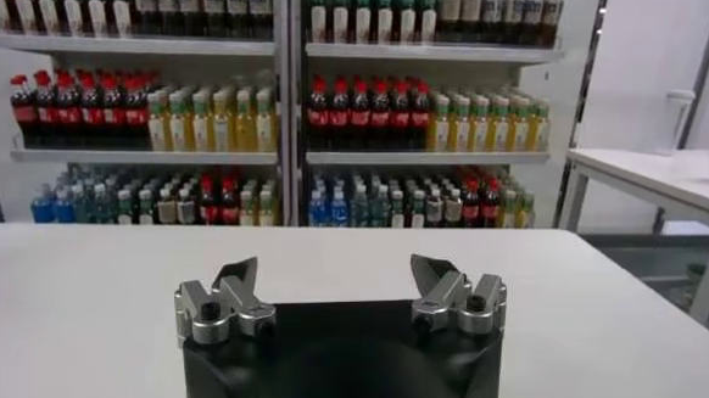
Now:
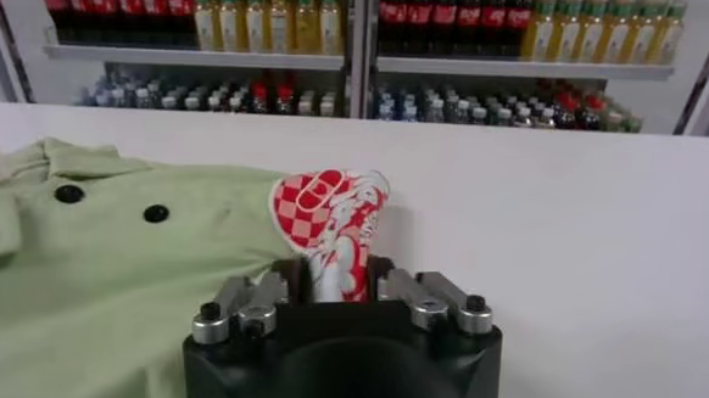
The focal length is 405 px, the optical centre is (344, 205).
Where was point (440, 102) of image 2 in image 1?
[363, 188]
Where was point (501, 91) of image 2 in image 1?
[419, 174]
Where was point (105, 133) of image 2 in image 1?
[52, 247]
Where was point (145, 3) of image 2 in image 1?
[105, 114]
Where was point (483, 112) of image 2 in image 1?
[400, 194]
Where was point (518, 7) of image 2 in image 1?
[418, 111]
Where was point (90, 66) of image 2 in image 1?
[54, 165]
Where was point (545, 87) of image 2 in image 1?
[457, 168]
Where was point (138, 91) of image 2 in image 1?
[96, 187]
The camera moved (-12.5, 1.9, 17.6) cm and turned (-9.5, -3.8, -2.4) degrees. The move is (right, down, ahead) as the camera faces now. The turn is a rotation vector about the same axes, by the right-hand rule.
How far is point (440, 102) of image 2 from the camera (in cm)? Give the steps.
Same point in image 1: (363, 188)
Lens distortion: small
Corrected for the turn = (363, 188) rotated by (9.5, 3.8, 2.4) degrees = (393, 121)
Shift in x = 393 − 440 = -47 px
Pixels from centre = 393 − 344 = 49 px
Depth = (focal length × move right − pixels from centre × move ahead) ÷ shift = (405 × (-12.5) − 49 × 17.6) ÷ (-47) = (-5062.5 − 862.4) ÷ (-47) = -5924.9 ÷ (-47) = 126.1 cm
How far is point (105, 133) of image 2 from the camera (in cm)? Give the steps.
Same point in image 1: (52, 247)
Lens distortion: small
Corrected for the turn = (52, 247) rotated by (9.5, 3.8, 2.4) degrees = (91, 168)
Shift in y = 168 − 133 = 35 px
Pixels from centre = 168 − 205 = -37 px
Depth = (focal length × move down − pixels from centre × move ahead) ÷ shift = (405 × 1.9 − (-37) × 17.6) ÷ 35 = (769.5 − (-651.2)) ÷ 35 = 1420.7 ÷ 35 = 40.6 cm
